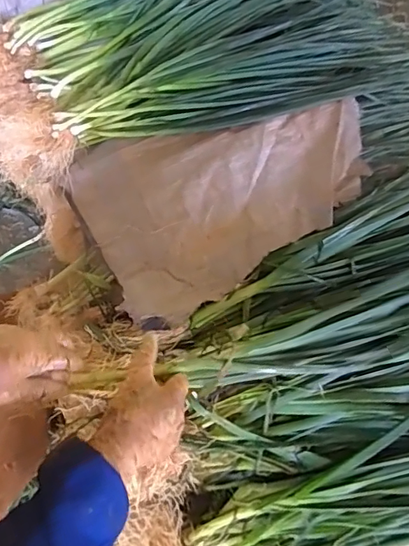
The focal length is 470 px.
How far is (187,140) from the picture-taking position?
82.2 centimetres

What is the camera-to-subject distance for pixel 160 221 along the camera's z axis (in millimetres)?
765

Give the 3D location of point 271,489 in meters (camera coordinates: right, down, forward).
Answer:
(0.090, 0.298, 0.690)

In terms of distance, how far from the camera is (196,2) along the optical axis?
0.853 metres

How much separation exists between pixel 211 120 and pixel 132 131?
0.149 m

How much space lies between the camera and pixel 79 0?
2.734 ft

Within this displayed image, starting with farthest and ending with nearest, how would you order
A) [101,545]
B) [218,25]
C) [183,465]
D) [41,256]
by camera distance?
1. [41,256]
2. [218,25]
3. [183,465]
4. [101,545]

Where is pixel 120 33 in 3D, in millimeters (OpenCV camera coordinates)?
(-167, -476, 878)

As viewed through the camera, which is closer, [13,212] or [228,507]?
[228,507]

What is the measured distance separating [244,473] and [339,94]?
64.5 centimetres

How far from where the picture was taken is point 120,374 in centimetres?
50.2

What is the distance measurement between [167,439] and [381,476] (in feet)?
1.176

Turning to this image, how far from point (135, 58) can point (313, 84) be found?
0.326 m

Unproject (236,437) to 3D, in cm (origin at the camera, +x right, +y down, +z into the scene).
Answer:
(4.2, 22.6, 67.7)

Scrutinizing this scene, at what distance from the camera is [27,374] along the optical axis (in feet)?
1.485

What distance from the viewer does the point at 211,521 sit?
2.220ft

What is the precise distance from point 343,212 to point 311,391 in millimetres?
300

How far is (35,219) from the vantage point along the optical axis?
4.506 feet

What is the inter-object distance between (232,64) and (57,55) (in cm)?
35.1

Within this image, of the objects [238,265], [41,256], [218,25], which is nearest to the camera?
[238,265]

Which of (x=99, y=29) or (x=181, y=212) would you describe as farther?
(x=99, y=29)

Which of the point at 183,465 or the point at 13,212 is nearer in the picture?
the point at 183,465

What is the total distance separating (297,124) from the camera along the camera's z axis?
2.697 ft
